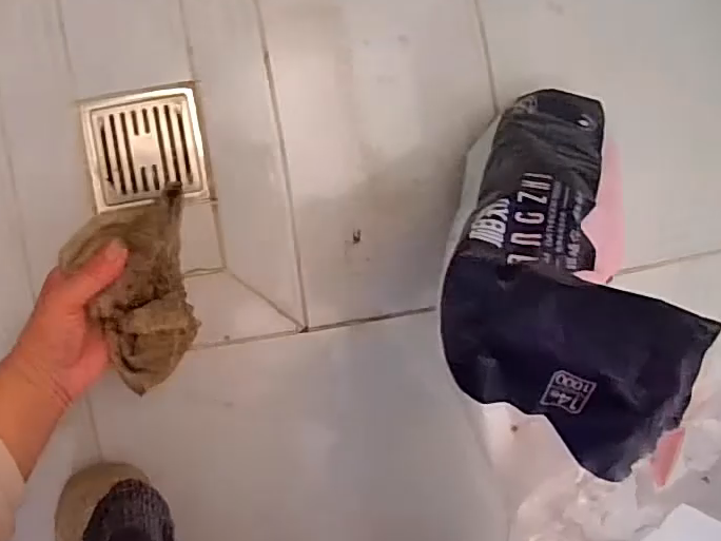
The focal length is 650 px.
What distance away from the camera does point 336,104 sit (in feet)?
1.733

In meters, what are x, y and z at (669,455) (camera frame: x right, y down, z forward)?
(0.163, 0.088, 0.295)

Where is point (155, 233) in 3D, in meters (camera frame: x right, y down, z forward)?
(-0.135, -0.025, 0.414)

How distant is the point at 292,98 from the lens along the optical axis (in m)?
0.517

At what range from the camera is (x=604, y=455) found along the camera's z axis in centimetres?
26.8

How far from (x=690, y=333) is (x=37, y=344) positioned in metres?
0.369

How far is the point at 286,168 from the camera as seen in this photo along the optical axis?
0.524 metres

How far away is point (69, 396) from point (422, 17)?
16.50 inches

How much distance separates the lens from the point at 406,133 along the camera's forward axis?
0.545 m

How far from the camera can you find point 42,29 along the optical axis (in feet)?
1.497

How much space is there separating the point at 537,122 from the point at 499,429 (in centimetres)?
25.9

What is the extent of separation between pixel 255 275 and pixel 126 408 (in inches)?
6.21

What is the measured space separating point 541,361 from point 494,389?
0.030 metres

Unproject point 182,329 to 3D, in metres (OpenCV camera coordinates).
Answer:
(-0.121, 0.040, 0.431)

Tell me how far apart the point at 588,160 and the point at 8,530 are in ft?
1.508

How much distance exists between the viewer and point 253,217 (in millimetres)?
525

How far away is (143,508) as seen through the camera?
1.203 ft

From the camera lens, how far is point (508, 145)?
17.94 inches
